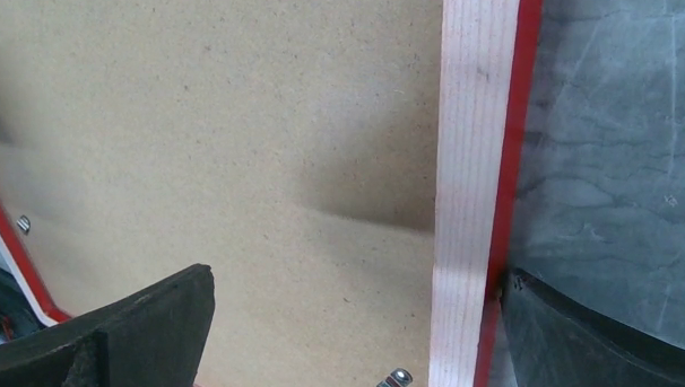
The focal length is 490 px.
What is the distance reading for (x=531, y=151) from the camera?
126 millimetres

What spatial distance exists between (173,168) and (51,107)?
81 mm

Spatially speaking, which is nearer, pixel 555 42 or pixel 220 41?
pixel 555 42

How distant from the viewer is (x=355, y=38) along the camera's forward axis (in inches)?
5.29

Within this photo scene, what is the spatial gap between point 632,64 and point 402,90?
0.181 ft

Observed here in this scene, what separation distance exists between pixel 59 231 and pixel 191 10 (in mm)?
205

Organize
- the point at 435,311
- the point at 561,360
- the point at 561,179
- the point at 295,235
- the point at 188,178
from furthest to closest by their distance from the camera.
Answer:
the point at 188,178, the point at 295,235, the point at 435,311, the point at 561,179, the point at 561,360

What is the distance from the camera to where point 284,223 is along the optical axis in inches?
7.26

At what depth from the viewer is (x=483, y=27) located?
10.2 cm

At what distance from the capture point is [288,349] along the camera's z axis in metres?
0.223

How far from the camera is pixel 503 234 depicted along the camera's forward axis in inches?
5.26

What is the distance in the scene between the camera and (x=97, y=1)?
18.7 cm

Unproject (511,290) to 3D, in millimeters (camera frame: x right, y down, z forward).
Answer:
(47, 27, 133)

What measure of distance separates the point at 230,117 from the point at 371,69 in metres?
0.062

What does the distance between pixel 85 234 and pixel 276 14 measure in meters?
0.204

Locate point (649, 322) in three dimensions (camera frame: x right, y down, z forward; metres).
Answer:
(0.085, 0.036, 0.129)

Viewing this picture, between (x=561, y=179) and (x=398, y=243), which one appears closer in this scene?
(x=561, y=179)

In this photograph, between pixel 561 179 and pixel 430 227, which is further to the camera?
pixel 430 227

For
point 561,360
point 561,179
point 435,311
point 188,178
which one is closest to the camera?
point 561,360

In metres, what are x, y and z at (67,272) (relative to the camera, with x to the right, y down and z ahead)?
(-0.180, 0.052, 0.329)

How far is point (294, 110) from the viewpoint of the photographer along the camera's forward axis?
157mm

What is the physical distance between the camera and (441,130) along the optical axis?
11.7 cm

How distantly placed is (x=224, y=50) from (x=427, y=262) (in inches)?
3.73
